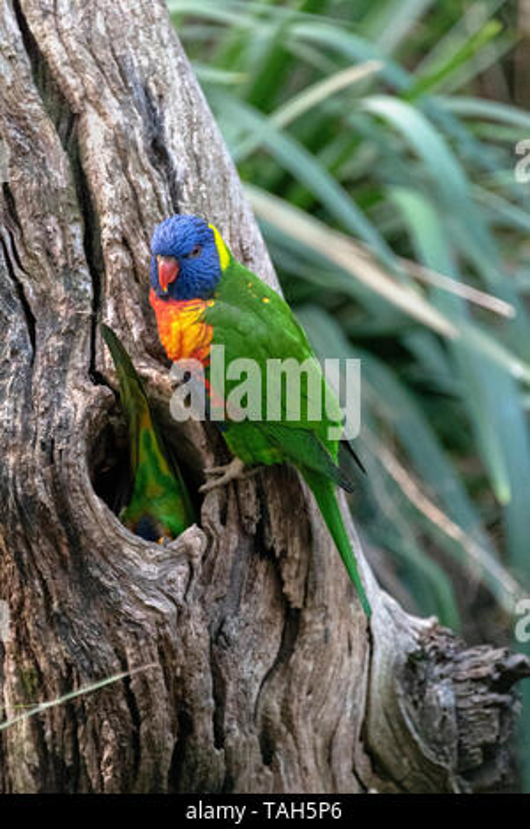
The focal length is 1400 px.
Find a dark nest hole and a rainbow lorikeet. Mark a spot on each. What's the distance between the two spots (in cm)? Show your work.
Dark nest hole: at (121, 467), depth ~ 86.9 cm
Rainbow lorikeet: at (260, 336), depth ~ 82.9 cm
Gap across the image ~ 11.8 cm
Depth gap = 86.9 - 82.9 = 4.0 cm
Distance = sqrt(gap across the image**2 + depth gap**2) = sqrt(11.8**2 + 4.0**2) = 12.5 cm
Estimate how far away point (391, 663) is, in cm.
89.8
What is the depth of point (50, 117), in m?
0.835
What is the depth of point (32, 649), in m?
0.799
